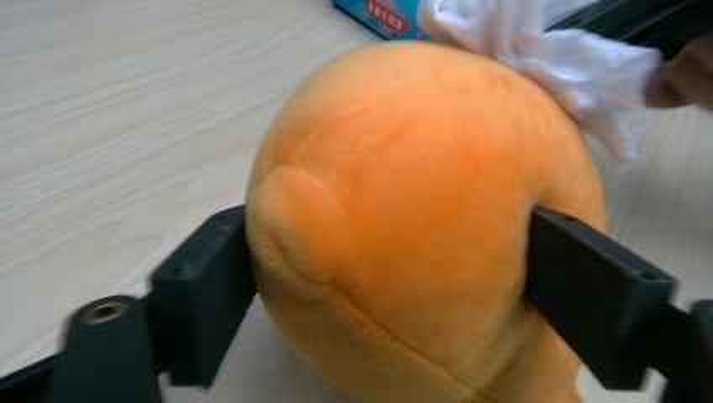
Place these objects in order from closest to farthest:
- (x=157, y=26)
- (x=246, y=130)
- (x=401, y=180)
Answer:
(x=401, y=180) → (x=246, y=130) → (x=157, y=26)

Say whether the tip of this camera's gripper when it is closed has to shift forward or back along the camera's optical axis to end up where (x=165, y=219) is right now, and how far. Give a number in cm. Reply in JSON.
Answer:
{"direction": "forward", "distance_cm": 6.4}

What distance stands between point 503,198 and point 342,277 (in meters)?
0.04

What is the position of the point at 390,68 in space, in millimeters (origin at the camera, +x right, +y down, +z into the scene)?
(9, -32, 87)

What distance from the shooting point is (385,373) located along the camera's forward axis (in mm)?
80

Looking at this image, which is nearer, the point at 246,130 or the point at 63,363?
the point at 63,363

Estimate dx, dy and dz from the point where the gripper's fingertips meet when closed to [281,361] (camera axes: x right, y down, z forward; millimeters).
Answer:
(-39, 55, 27)

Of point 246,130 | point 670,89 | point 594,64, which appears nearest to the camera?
point 594,64

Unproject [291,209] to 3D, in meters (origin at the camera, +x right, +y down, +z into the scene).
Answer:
(-0.013, 0.002, 0.075)

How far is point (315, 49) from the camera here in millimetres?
313

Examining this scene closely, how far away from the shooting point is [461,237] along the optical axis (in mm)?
78

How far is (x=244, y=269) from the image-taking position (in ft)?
0.28

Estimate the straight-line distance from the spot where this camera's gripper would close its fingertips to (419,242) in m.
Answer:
0.04

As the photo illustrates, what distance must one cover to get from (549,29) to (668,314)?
0.08m

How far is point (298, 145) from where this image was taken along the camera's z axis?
0.08m

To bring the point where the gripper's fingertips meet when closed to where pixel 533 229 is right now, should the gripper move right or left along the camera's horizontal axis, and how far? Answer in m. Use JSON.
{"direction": "right", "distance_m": 0.031}

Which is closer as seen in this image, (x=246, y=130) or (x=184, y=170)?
(x=184, y=170)

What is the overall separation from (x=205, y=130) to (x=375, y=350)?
191 millimetres

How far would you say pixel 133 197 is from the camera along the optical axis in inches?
7.20

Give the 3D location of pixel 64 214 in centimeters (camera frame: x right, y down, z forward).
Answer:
(-13.8, 0.6, 17.1)

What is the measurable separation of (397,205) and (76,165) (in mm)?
197

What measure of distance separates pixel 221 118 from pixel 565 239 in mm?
214

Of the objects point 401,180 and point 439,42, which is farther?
point 439,42

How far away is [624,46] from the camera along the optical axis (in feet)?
0.33

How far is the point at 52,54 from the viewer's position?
0.852 ft

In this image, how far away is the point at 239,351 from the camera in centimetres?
14.0
